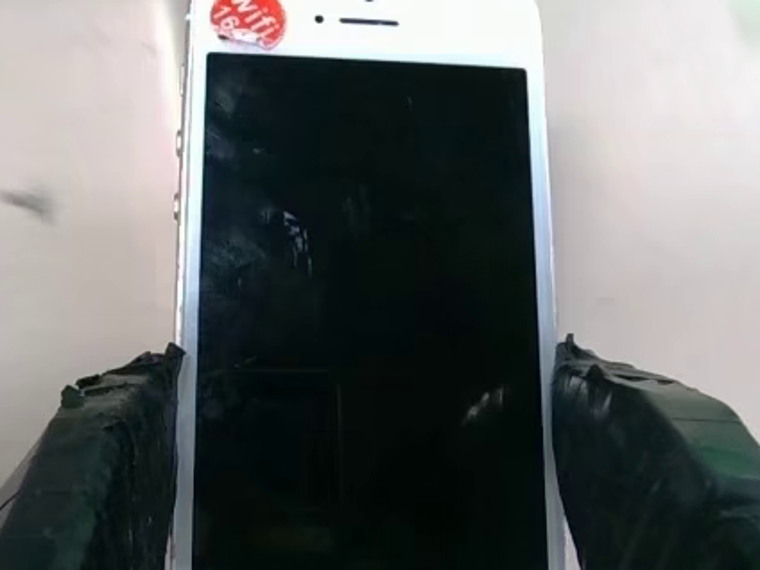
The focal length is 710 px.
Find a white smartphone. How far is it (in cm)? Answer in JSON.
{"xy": [362, 345], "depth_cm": 9.8}
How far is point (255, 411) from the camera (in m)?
0.095
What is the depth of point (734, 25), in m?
0.140
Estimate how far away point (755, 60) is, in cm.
14.0
